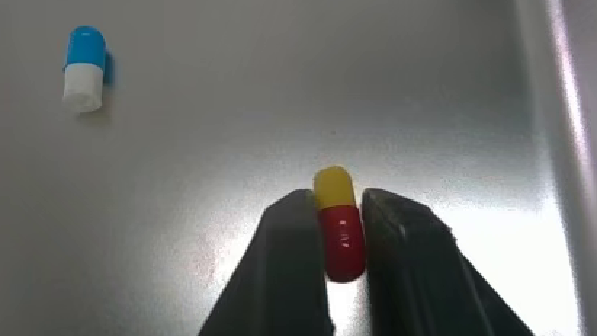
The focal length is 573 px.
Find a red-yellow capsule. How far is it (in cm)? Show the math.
Pixel: (340, 226)
Endpoints: (332, 166), (349, 281)
Apparent size = sqrt((349 - 332)**2 + (281 - 166)**2) = 116 px
Actual size ~ 2.1 cm
Distance from the camera = focal length * actual size / apparent size = 573 * 2.1 / 116 = 10.4 cm
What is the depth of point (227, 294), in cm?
7.4
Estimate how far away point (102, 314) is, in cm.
10.0
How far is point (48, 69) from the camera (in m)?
0.125
